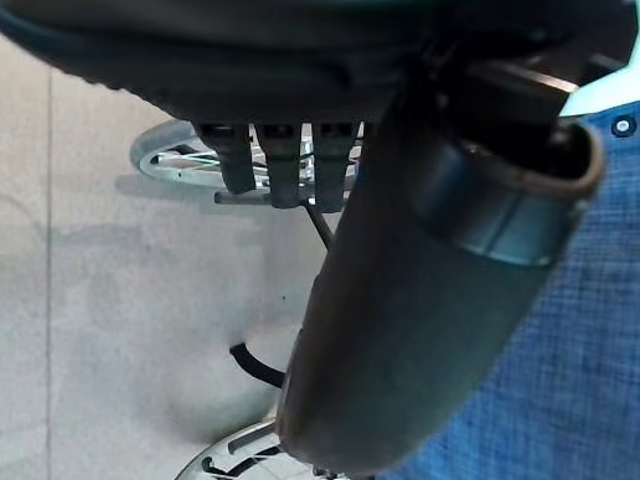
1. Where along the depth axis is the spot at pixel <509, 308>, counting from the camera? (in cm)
6.1
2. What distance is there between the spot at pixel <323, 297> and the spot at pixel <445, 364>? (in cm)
2.5
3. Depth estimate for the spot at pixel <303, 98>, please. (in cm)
7.4
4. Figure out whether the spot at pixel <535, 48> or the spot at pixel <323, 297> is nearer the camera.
spot at pixel <535, 48>
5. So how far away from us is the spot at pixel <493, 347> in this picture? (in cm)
6.6
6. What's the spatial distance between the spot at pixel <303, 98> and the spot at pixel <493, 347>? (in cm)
5.8
